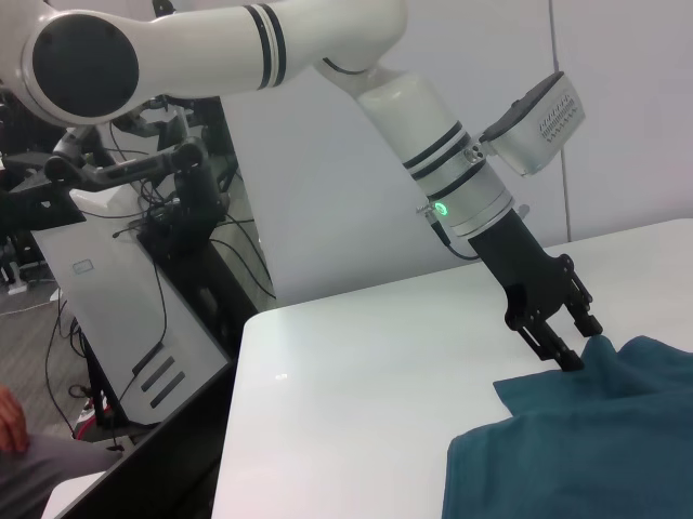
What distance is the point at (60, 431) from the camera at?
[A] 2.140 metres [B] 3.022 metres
A

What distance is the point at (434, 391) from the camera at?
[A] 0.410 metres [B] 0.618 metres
B

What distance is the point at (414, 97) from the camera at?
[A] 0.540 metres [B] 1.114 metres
A

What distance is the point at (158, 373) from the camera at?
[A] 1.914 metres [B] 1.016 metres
A

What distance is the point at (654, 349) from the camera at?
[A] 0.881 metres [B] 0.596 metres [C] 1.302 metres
B

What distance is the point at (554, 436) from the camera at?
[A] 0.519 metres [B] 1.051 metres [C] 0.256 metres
A

